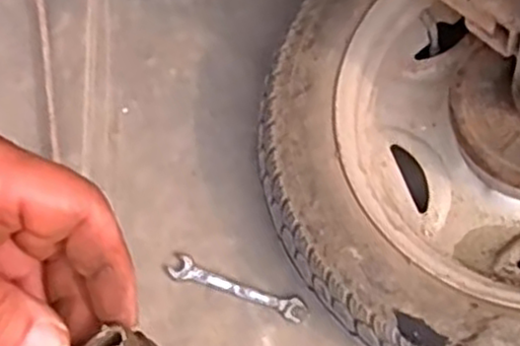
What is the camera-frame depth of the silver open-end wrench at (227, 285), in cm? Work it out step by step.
Edge pixels: (165, 264), (305, 317)
Actual size across the line of sight ≈ 12.4 cm
Size in pixels = √((305 - 165)² + (317 - 264)²) = 150 px
Focal length ≈ 710 px
Distance = focal length · actual size / size in pixels = 710 · 12.4 / 150 = 58.7 cm
